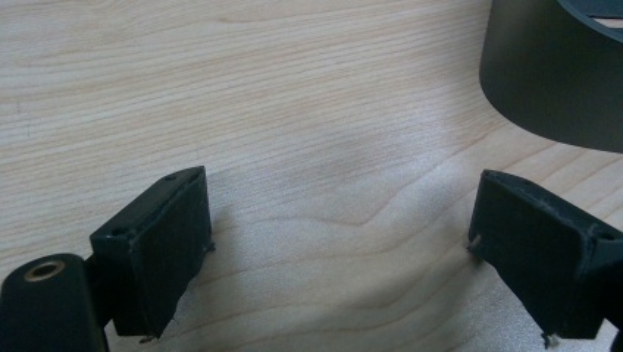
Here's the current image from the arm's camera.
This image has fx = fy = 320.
Q1. Tell me which of the point at column 369, row 332 and the point at column 451, row 82 is more distant from the lens.
A1. The point at column 451, row 82.

Q2. Find out if the point at column 47, row 30 is farther than 8 cm from the camera
A2. Yes.

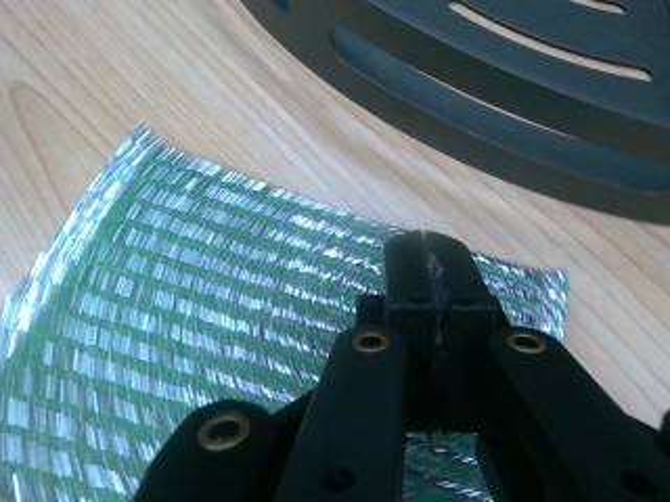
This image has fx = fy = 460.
Q3. Tell me which of the point at column 386, row 24 and the point at column 283, row 105 is more distant from the lens.
A3. The point at column 283, row 105.

Q4. Find out if the point at column 300, row 141 is farther than 30 cm from the camera
A4. No.

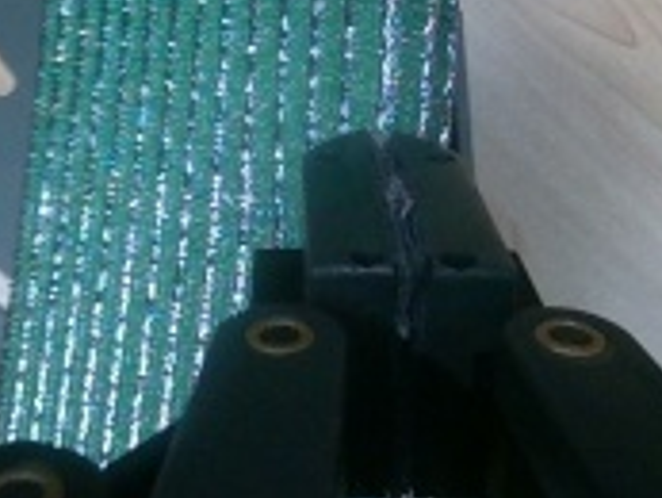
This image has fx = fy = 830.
Q5. Find out if the point at column 656, row 139 is farther than 10 cm from the camera
A5. Yes.

